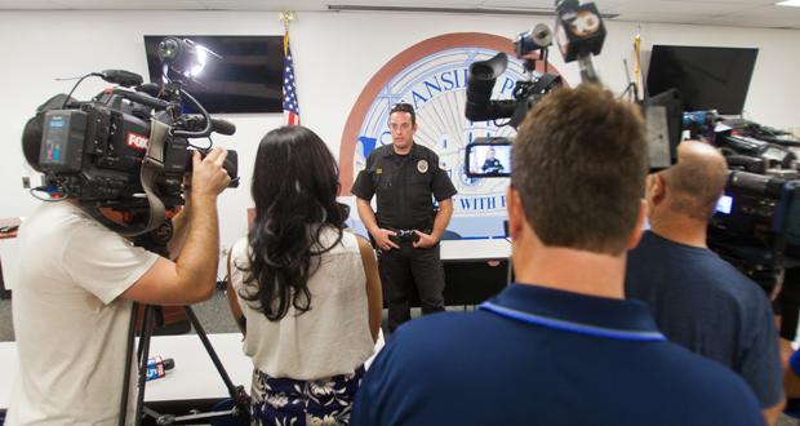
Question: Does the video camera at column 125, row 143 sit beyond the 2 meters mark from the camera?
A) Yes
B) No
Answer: B

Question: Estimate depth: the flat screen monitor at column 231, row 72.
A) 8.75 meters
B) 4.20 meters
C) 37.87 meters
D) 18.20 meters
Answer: B

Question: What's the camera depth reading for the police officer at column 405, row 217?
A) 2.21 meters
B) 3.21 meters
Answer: B

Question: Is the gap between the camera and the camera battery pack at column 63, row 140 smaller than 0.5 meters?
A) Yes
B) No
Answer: B

